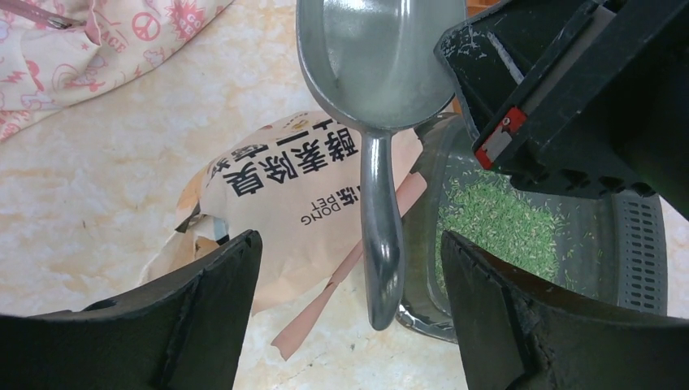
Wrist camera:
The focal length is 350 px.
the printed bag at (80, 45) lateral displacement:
28 cm to the left
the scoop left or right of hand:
right
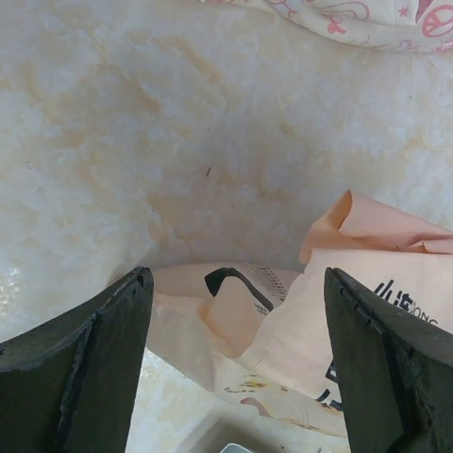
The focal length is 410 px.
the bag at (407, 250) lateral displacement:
8 cm to the right
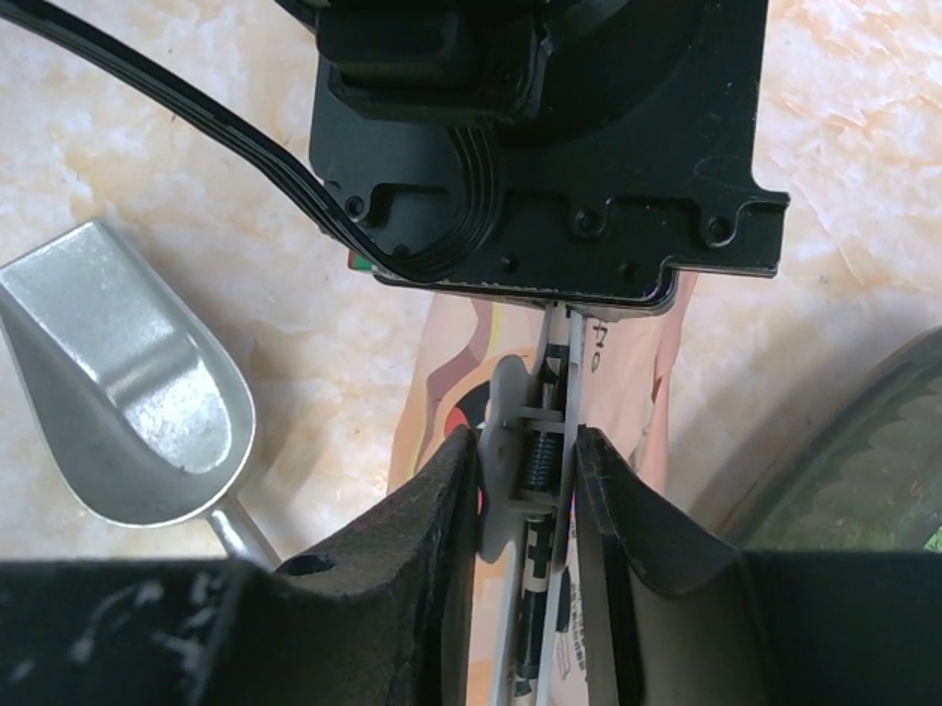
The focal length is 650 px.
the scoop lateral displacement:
19 cm to the left
